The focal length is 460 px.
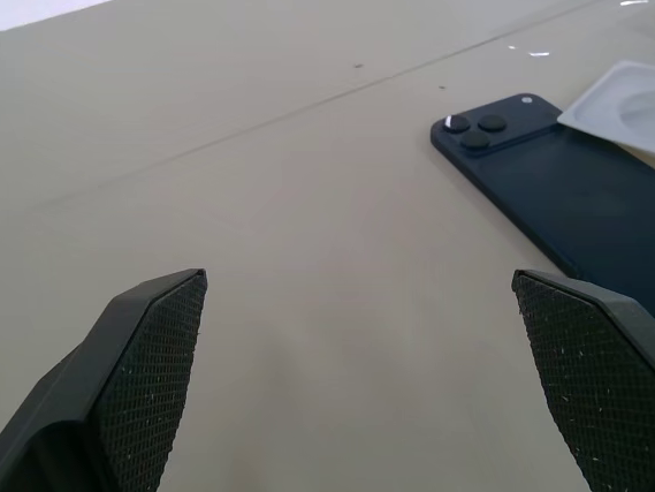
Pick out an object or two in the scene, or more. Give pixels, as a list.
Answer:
- phone (562, 196)

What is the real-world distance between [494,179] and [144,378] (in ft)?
0.679

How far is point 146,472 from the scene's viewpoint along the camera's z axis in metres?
0.069

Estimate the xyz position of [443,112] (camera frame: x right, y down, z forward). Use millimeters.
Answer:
(73, -84, 285)

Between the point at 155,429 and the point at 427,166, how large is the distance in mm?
212

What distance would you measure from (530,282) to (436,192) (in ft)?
0.484

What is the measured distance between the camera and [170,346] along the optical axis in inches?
3.16

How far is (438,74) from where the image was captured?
0.318 meters

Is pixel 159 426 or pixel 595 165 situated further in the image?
pixel 595 165

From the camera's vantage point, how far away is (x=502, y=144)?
0.814ft

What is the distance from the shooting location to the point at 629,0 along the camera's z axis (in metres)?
0.357

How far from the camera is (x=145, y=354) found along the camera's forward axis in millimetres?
69

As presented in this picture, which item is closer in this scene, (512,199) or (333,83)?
(512,199)

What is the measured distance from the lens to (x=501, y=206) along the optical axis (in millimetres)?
223

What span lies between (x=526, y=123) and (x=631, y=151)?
0.177 feet

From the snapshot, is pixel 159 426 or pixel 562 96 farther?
pixel 562 96

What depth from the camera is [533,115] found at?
0.857 feet

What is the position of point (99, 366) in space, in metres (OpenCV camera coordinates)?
(-0.031, 0.017, 0.061)
